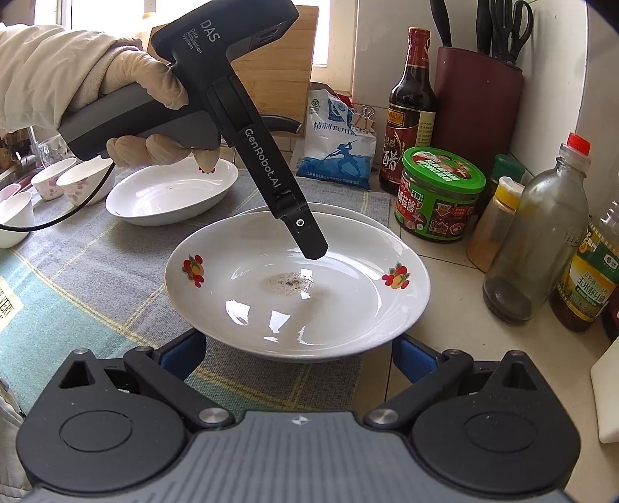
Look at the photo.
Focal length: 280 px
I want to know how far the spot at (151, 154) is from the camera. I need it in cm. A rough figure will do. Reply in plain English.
The z-distance from the camera to the spot at (151, 154) is 17 cm.
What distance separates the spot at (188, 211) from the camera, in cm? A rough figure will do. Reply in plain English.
In camera coordinates, the spot at (188, 211) has a depth of 29 cm.
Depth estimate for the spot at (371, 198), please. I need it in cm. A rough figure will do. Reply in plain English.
From where the picture was taken, the spot at (371, 198) is about 37 cm away.
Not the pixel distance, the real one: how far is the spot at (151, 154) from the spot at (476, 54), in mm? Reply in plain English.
The direct distance between the spot at (151, 154) and the spot at (476, 54) works out to 378 mm.
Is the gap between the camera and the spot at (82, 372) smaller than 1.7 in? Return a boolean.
false
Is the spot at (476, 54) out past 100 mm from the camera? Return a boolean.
true
